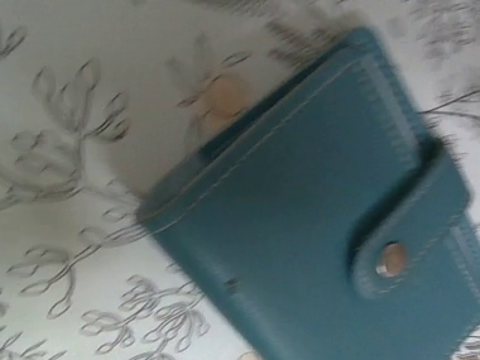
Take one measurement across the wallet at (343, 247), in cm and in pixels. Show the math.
Physical size ≈ 7.7 cm
Opposite edges: (244, 337), (449, 153)
Size in pixels = sqrt((449 - 244)^2 + (337 - 153)^2) = 275 px
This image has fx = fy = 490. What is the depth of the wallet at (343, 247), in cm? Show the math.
Depth = focal length * physical size / size in pixels = 490 * 7.7 / 275 = 13.7 cm
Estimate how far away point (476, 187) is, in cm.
16.9
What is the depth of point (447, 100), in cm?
15.5
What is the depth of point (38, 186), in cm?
11.1
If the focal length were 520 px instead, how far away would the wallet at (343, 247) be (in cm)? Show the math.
Depth = focal length * physical size / size in pixels = 520 * 7.7 / 275 = 14.6 cm
